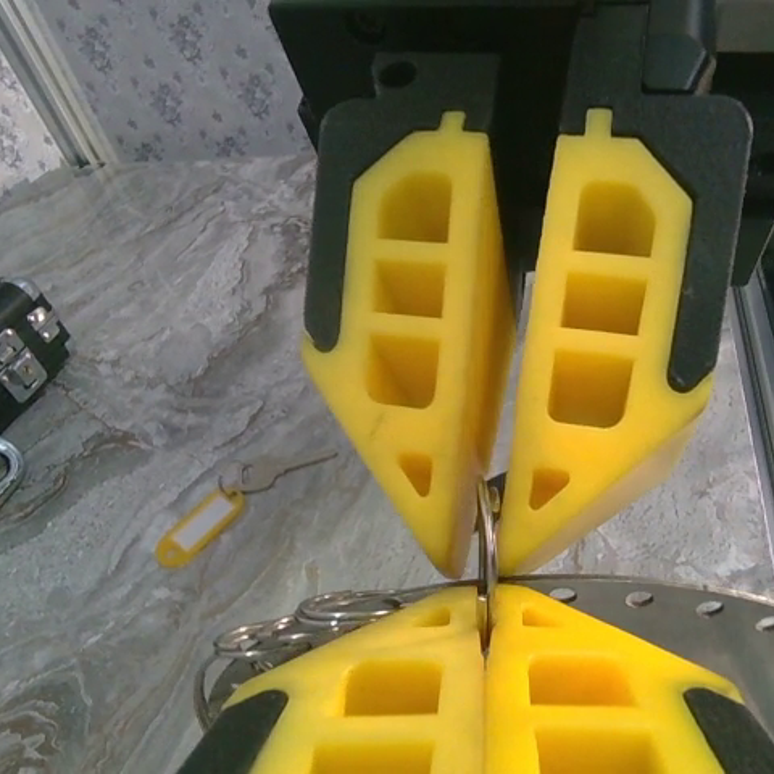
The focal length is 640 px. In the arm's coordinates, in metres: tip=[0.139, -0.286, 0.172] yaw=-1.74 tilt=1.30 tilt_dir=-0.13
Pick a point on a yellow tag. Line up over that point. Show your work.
Yellow tag: at (208, 523)
Where the gripper would land: (481, 626)
Offset right in the picture ~ -0.156 m
Offset up in the picture ~ 0.143 m
Picture right, in the arm's axes = (cos(yaw), sin(yaw)) = (cos(-1.74), sin(-1.74)) = (-0.168, -0.986)
Picture up, in the arm's axes = (-sin(yaw), cos(yaw)) = (0.986, -0.168)
Move = offset right * picture right + offset up * picture up = -0.156 * (-0.168, -0.986) + 0.143 * (0.986, -0.168) = (0.167, 0.130) m
New position = tip + move = (0.139, -0.286) + (0.167, 0.130) = (0.306, -0.156) m
Length of the move = sqrt(0.167**2 + 0.130**2) = 0.212 m
Lined up already (within 0.02 m)? 0.212 >= 0.02, so no
